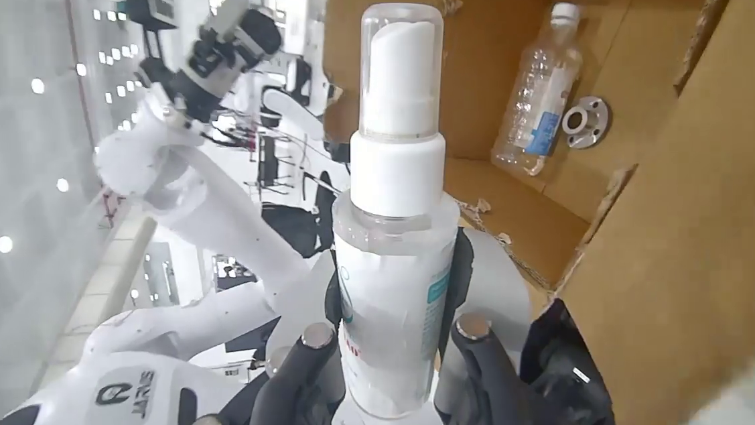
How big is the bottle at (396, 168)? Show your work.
True size ≈ 13.6 cm
Endpoints: (396, 4), (396, 417)
Size in the image = 417 − 4 = 413 px
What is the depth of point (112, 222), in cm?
574.9
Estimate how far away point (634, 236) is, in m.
0.164
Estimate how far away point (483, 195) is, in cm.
36.5
